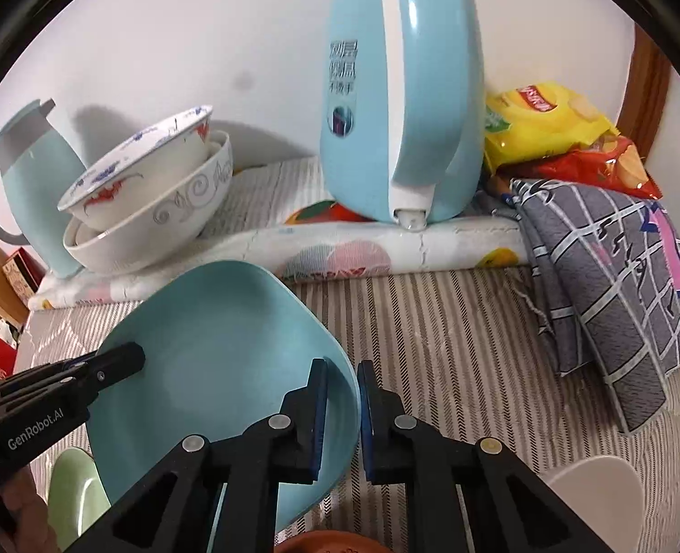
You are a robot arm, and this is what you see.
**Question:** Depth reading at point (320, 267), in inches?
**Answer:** It's 7.2 inches away.

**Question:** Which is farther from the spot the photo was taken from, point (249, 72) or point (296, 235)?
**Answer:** My answer is point (249, 72).

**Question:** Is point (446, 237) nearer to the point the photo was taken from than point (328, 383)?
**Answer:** no

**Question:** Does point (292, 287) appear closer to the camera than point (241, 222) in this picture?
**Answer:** yes

